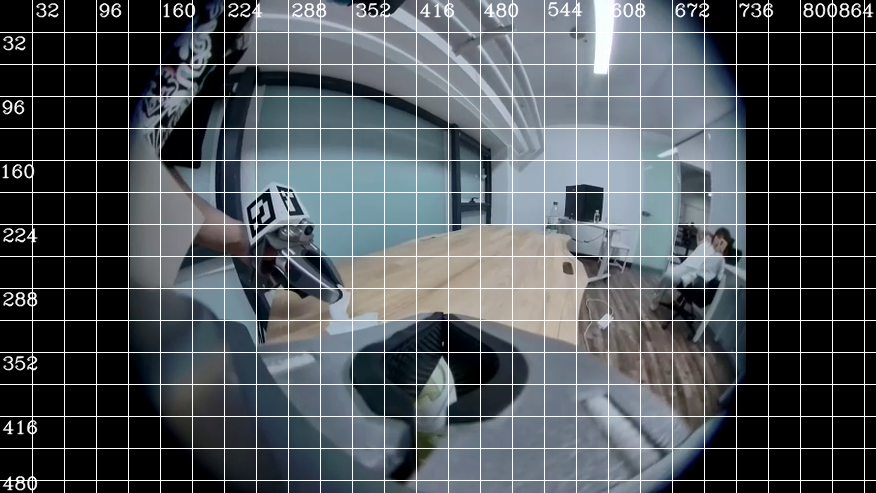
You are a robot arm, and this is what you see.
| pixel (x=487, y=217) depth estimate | 2.29 m |
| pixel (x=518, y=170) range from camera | 2.60 m |
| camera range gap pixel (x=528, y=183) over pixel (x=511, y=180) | 0.46 m |
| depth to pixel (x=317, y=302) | 0.26 m |
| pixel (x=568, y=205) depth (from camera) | 1.74 m |
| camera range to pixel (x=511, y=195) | 2.22 m |
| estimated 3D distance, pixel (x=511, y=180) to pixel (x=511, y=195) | 0.25 m |
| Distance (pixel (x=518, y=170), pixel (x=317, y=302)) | 3.40 m |
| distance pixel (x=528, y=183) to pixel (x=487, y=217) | 1.35 m |
